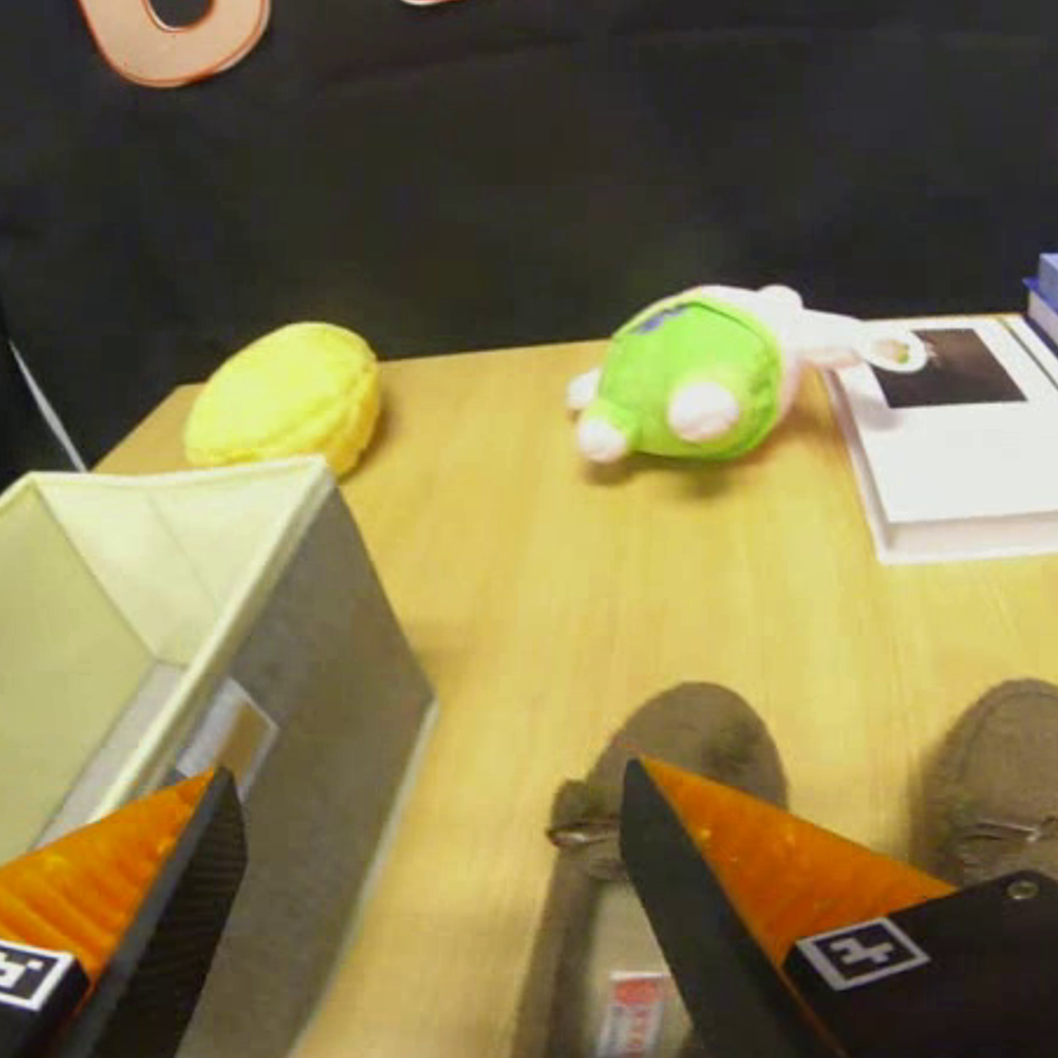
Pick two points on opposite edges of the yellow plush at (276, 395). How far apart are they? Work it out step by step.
Actual span ~ 14.3 cm
Edges: (200, 391), (383, 403)
Span in the image = sqrt((383 - 200)**2 + (403 - 391)**2) = 183 px
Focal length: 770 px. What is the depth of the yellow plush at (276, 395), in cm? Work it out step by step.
Distance from the camera = focal length * actual span / span in the image = 770 * 14.3 / 183 = 60.2 cm
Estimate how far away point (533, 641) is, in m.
0.40
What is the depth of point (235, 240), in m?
0.84
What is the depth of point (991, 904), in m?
0.06
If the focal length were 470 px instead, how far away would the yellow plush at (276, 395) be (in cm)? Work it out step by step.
Distance from the camera = focal length * actual span / span in the image = 470 * 14.3 / 183 = 36.7 cm
